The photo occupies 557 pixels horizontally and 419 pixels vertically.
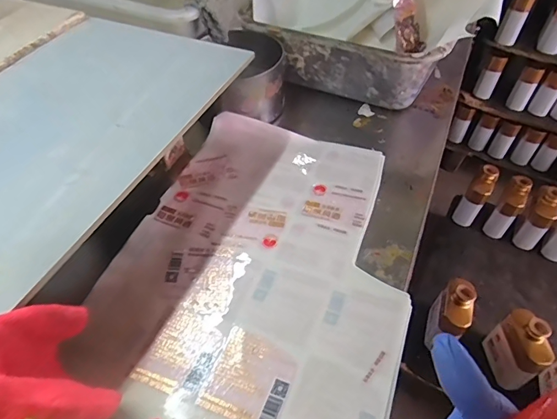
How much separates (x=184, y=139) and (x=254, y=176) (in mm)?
130

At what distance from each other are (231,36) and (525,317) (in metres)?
0.738

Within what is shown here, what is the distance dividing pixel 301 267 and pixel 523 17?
106.1 cm

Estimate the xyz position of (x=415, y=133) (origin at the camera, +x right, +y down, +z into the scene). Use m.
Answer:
(0.194, -0.107, 0.600)

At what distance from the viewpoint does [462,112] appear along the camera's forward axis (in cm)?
132.0

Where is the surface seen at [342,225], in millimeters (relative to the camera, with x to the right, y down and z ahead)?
(72, 18, 482)

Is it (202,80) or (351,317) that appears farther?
(202,80)

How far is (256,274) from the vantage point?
0.441m

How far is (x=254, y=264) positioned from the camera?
17.67 inches

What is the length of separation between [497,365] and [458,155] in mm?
745

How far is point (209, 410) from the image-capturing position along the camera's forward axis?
0.350 m

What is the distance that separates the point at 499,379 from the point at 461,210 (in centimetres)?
42.2

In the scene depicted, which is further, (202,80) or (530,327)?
(530,327)

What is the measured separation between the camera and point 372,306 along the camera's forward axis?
410 mm

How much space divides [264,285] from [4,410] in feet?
0.781

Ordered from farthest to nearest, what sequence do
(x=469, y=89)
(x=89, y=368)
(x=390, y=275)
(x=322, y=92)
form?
1. (x=469, y=89)
2. (x=322, y=92)
3. (x=390, y=275)
4. (x=89, y=368)

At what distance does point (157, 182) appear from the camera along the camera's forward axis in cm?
55.2

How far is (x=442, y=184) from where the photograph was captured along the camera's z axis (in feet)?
4.333

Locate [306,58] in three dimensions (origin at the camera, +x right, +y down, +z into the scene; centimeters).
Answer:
(4.1, -22.0, 61.9)

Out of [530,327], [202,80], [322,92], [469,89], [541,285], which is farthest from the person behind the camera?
[469,89]

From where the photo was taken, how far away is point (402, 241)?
463 millimetres

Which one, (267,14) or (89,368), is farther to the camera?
(267,14)

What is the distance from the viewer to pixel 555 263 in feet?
3.525
